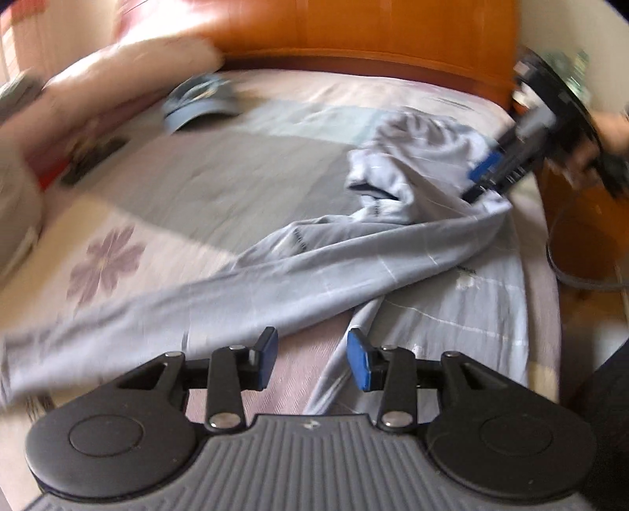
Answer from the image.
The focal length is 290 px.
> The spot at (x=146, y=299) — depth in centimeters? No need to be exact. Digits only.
23
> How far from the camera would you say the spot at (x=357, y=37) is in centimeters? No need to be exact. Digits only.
65
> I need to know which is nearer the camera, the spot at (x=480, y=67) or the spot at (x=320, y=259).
spot at (x=320, y=259)
